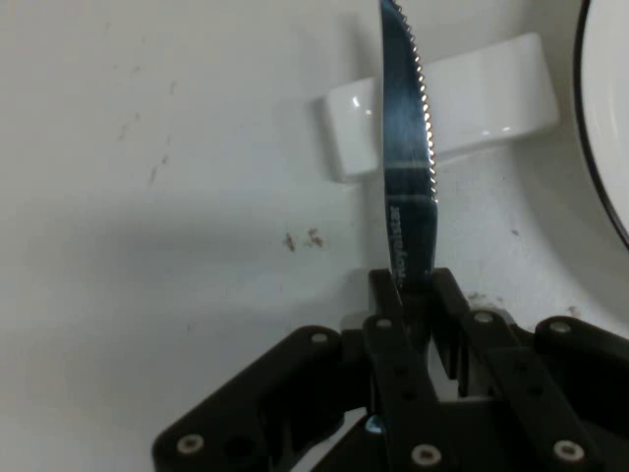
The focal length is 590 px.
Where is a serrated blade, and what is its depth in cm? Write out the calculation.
Location: (405, 147)
Endpoints: (382, 145), (432, 141)
Apparent size = √((432 - 382)² + (145 - 141)²) = 50 px
Real size ≈ 1.5 cm
Distance from the camera = focal length · real size / apparent size = 590 · 1.5 / 50 = 17.7 cm
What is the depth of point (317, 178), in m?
0.215
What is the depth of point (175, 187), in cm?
22.0
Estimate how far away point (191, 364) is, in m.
0.220
